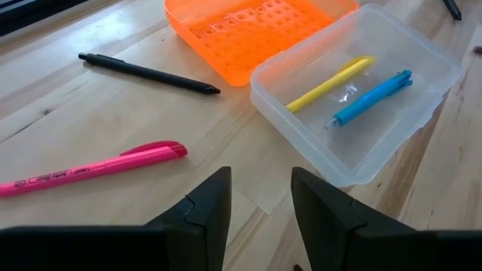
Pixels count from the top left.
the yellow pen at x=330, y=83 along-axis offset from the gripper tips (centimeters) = 17.0
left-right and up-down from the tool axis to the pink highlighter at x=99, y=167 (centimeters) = left 12.1, then down 3.0
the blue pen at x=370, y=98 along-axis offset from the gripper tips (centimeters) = 15.8
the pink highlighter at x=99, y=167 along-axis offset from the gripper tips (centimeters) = 7.0
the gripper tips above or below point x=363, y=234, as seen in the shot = above
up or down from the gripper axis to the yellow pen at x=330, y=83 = up
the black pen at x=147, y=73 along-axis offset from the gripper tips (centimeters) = 15.1
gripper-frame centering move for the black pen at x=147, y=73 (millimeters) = left 105, then up 33
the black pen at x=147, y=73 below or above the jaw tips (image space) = above
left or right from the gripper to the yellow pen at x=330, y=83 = right
